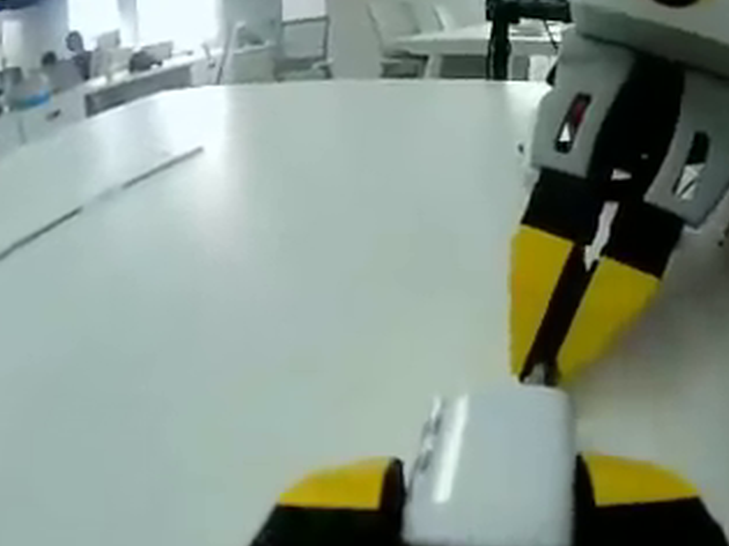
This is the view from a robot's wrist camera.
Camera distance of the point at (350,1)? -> 4873 mm
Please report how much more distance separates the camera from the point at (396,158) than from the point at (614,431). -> 269 mm
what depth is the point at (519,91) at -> 665 mm
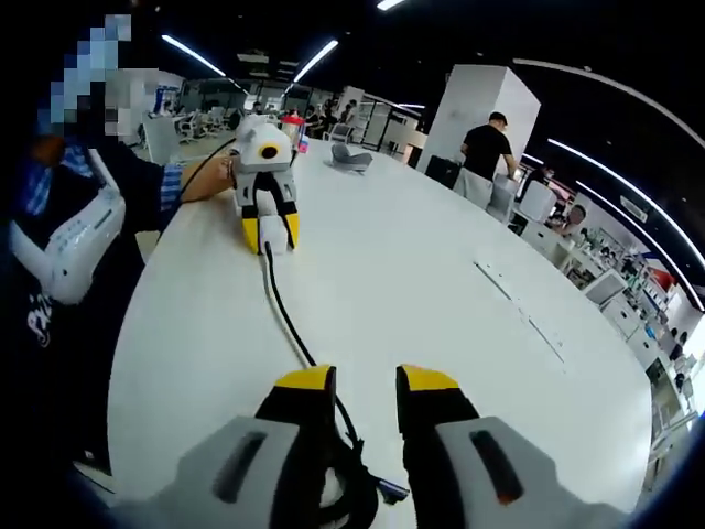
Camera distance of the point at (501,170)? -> 2709 mm
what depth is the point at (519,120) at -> 2281 mm
